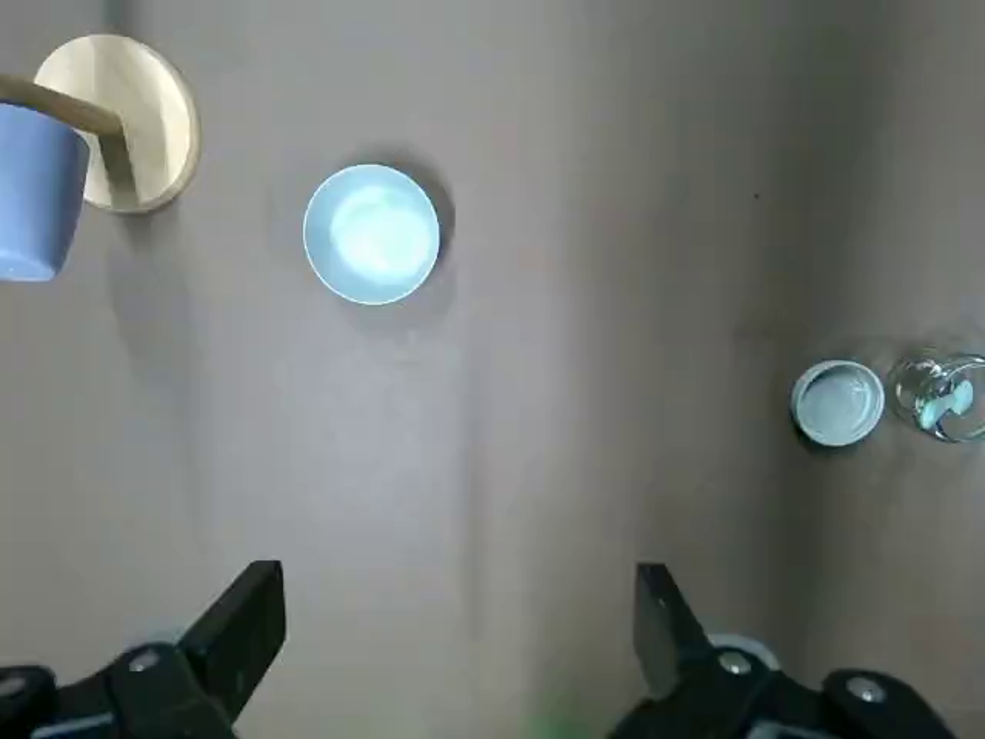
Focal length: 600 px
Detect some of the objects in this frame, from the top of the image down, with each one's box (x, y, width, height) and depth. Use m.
wooden mug holder: [0, 34, 200, 178], 0.538 m
blue mug: [0, 103, 89, 179], 0.417 m
light blue bowl: [303, 165, 137, 140], 0.561 m
clear glass jar: [886, 348, 99, 95], 0.539 m
small white bowl: [791, 360, 94, 86], 0.586 m

